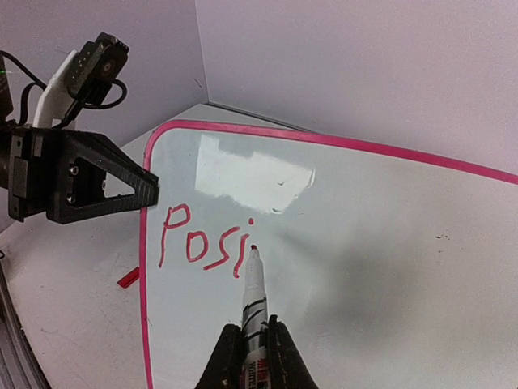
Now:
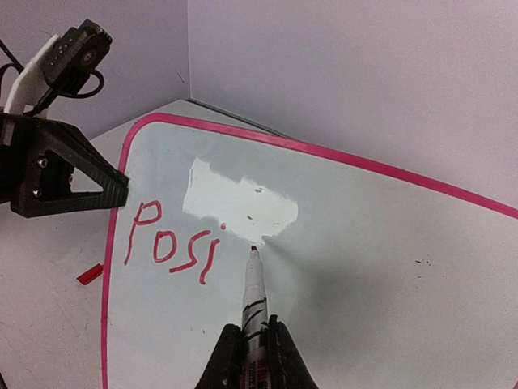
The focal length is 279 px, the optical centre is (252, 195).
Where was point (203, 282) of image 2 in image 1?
[237, 276]
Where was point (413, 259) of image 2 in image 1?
[432, 235]
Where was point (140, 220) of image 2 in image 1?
[170, 223]
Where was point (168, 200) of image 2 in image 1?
[195, 202]
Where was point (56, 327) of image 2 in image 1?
[99, 331]
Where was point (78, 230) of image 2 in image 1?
[113, 238]
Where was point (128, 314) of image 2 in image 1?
[168, 312]
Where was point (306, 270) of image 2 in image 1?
[331, 255]
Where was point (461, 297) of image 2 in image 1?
[484, 271]
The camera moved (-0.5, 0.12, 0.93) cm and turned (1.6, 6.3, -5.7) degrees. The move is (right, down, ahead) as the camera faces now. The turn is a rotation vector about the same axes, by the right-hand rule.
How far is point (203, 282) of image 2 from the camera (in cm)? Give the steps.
Match in image 1: (237, 276)
Lens distortion: small
Corrected for the turn = (237, 276) rotated by (-1.6, -6.3, 5.7) degrees = (197, 282)
Parallax in x = 197 - 203 = -6 px, too small to triangulate
Depth by eye ≈ 16.6 cm
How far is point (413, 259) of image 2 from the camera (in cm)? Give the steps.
Match in image 1: (432, 235)
Lens distortion: too large to triangulate
Depth by eye ≈ 13.6 cm
